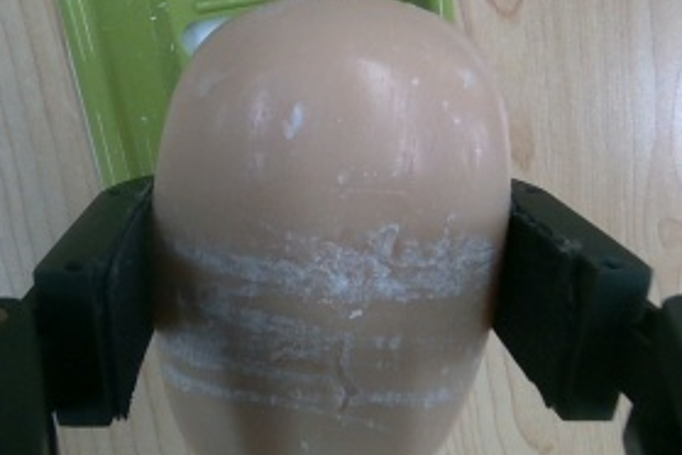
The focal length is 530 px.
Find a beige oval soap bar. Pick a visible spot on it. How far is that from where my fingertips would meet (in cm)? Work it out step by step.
Where the fingertips would meet: at (329, 228), depth ≈ 11.2 cm
Beige oval soap bar: at (333, 182), depth ≈ 6.4 cm
Forward = object depth − fingertip depth = 6.4 − 11.2 = -4.8 cm
Right of the fingertips ≈ -0.3 cm
Down from the fingertips ≈ -0.8 cm
Distance = √(forward² + right² + down²) = √((-4.8)² + (-0.3)² + (-0.8)²) = 4.9 cm
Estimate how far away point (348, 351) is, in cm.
6.8
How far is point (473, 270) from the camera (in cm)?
7.3
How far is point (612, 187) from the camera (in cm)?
18.3
